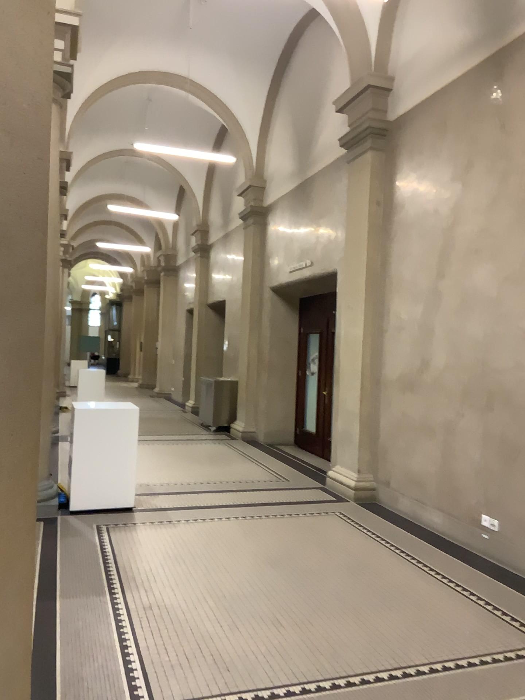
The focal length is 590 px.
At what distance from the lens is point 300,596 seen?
12.6ft

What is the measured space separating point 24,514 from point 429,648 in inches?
103

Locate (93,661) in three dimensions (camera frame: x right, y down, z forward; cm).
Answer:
(-85, 161, 295)

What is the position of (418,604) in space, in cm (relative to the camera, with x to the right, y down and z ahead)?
(102, 170, 380)

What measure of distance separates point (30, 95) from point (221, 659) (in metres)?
2.76

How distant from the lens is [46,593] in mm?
3701

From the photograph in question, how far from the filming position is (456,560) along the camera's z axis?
4727 mm

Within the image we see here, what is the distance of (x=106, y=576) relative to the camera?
3.99 metres

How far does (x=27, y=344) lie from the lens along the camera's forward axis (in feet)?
5.13

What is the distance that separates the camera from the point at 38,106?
1.61 m

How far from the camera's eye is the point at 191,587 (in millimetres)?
3891

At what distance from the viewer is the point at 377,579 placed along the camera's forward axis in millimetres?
4184

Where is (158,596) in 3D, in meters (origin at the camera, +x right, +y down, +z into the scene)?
(-0.65, 1.62, 3.73)

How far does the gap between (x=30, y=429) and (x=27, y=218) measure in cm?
56

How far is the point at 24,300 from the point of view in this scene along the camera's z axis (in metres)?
1.56
